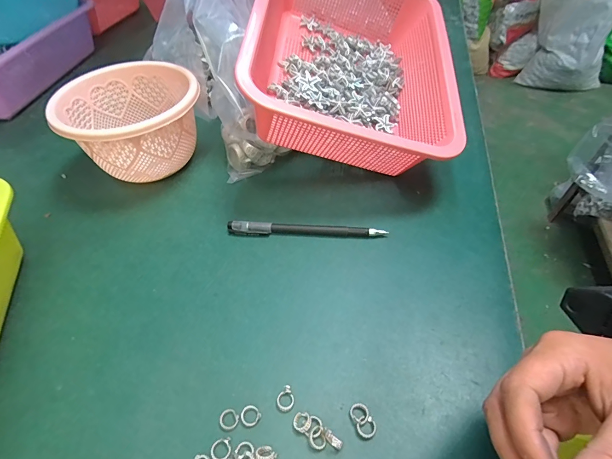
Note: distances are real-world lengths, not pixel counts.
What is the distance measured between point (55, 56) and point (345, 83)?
1.553ft

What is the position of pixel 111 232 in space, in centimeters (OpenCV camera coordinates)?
(-19.7, 0.3, 35.1)

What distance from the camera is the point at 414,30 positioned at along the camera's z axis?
0.456 m

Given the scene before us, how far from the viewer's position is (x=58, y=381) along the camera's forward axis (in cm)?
25.8

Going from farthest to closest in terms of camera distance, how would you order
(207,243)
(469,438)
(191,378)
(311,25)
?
(311,25), (207,243), (191,378), (469,438)

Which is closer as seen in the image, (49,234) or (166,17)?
(49,234)

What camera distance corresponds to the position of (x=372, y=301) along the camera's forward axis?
29.1cm

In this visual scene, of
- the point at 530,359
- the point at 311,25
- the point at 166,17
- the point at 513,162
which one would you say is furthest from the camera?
the point at 513,162

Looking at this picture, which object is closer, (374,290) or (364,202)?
(374,290)

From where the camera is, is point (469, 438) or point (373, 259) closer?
point (469, 438)

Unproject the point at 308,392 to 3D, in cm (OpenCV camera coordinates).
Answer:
(0.2, 11.5, 24.4)

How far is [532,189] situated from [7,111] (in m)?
1.629

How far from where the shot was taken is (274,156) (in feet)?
1.330

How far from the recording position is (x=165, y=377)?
0.256m

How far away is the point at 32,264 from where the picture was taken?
12.81 inches

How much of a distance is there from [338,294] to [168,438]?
16.1 cm

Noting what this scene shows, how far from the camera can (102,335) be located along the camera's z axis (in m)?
0.279

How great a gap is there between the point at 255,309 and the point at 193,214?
0.443 ft

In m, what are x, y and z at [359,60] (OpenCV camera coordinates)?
(0.070, -0.222, 0.453)

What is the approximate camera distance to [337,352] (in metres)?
0.263

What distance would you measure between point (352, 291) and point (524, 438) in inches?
6.40

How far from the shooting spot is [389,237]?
0.331 meters

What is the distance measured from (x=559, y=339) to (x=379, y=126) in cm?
29.2
